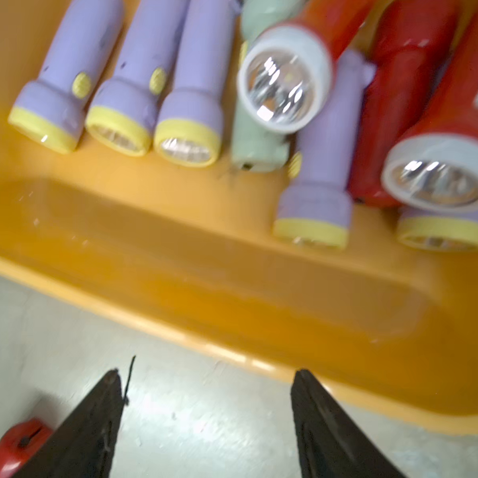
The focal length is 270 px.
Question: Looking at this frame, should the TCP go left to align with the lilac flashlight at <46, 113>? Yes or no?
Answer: yes

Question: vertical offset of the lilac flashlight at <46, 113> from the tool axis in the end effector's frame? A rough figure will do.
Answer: The up/down offset of the lilac flashlight at <46, 113> from the tool axis, in gripper coordinates, is 0.08 meters up.

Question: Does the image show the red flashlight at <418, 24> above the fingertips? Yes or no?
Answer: Yes.

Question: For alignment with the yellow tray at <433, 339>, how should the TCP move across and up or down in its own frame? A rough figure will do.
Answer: The sideways and vertical offset from the gripper's axis to the yellow tray at <433, 339> is 0.15 meters right and 0.05 meters down.

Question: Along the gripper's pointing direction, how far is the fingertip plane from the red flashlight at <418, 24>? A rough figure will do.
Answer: Around 0.14 meters to go.

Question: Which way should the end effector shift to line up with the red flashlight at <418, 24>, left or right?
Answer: Right!

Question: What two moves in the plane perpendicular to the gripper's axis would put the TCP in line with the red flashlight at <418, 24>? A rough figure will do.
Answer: In the tool frame, pointing the fingers straight at the red flashlight at <418, 24> calls for a shift of 0.13 meters right and 0.12 meters up.

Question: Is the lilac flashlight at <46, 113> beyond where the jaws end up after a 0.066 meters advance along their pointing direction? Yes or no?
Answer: yes

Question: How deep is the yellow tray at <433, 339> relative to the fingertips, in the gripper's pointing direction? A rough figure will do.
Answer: About 0.07 meters.

